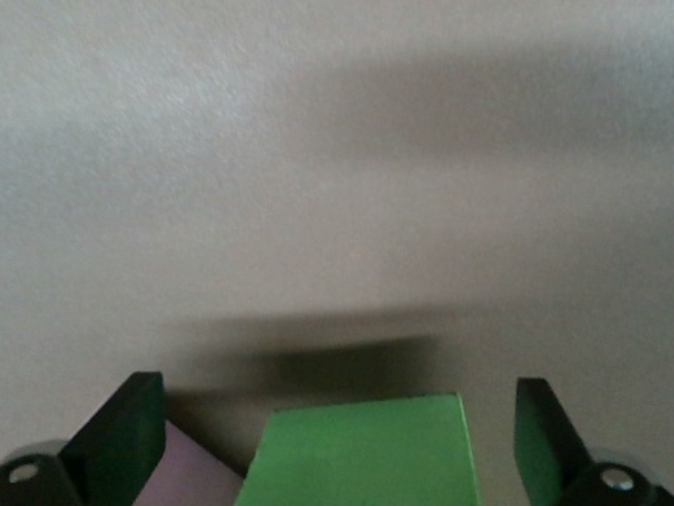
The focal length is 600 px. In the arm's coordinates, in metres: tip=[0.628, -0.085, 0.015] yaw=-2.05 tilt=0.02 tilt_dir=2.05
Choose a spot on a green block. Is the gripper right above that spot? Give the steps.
Green block: pixel (357, 475)
Spot straight below the gripper: (345, 375)
Gap right in the image ≈ 0.005 m
Gap up in the image ≈ -0.012 m
Image right, in the arm's axes = (cos(yaw), sin(yaw)) = (cos(-2.05), sin(-2.05)) = (-0.461, -0.887)
Image up, in the arm's axes = (-sin(yaw), cos(yaw)) = (0.887, -0.461)
Move = gap right × image right + gap up × image up = 0.005 × (-0.461, -0.887) + (-0.012) × (0.887, -0.461) = (-0.013, 0.001) m
Target = tip + move = (0.628, -0.085) + (-0.013, 0.001) = (0.615, -0.084) m
Distance to move = √((-0.013)² + 0.001²) = 0.013 m
Lined up (within 0.02 m)? 0.013 < 0.02, so yes
